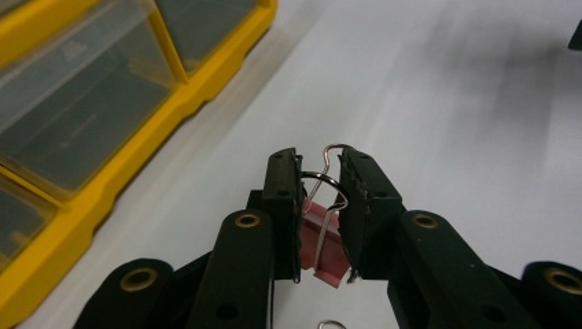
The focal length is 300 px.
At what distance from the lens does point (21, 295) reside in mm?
163

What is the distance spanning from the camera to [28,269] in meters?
0.164

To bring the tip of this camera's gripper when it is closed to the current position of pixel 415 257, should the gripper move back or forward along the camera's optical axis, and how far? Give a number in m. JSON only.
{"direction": "back", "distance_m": 0.050}

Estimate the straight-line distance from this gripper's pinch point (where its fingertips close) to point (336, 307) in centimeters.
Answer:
9.7

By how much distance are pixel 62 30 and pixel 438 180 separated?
23.9 centimetres

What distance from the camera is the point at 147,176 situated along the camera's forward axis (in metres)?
0.221

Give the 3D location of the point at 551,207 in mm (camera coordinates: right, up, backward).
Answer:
(177, -29, -201)

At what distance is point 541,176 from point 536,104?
0.074m

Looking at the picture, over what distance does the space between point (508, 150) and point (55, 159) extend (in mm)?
305

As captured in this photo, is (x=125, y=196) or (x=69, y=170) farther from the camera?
(x=125, y=196)

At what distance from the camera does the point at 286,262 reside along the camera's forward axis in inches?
3.19

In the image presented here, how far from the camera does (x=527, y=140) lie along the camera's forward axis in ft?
0.756

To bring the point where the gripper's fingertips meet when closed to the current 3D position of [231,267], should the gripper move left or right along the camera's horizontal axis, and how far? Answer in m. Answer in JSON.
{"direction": "left", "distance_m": 0.021}

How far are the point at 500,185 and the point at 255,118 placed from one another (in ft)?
0.622

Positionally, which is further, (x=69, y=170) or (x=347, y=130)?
(x=347, y=130)

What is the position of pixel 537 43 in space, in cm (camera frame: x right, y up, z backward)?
(24.2, 12.0, -29.1)

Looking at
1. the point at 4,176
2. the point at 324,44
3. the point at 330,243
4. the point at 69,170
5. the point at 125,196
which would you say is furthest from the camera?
the point at 324,44

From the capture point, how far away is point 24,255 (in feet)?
0.549

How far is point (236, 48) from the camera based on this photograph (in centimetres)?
26.2

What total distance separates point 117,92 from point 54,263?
0.109 m

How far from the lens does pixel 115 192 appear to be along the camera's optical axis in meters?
0.201

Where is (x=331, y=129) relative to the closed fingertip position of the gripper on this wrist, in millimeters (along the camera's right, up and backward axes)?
(23, 36, -126)

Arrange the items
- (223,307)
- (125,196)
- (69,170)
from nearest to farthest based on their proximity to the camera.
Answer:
(223,307), (69,170), (125,196)

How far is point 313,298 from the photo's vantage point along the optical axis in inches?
6.87

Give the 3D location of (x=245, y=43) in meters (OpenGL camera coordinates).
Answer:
(-0.042, 0.111, -0.270)

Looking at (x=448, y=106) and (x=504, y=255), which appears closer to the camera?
(x=504, y=255)

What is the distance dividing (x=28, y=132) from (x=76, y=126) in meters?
0.025
